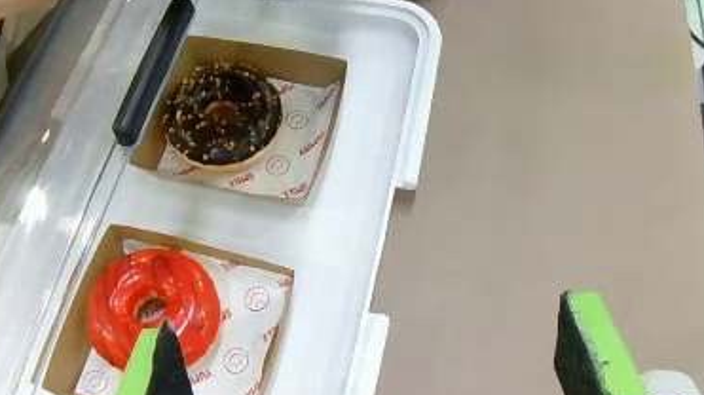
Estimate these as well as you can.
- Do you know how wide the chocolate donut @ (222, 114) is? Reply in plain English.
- Around 9.0 cm across.
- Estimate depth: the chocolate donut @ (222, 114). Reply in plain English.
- I'd say 53.3 cm.
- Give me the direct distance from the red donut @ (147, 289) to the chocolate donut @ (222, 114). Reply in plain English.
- Around 15.1 cm, point to point.
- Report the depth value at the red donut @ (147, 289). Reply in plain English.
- 45.1 cm or so.
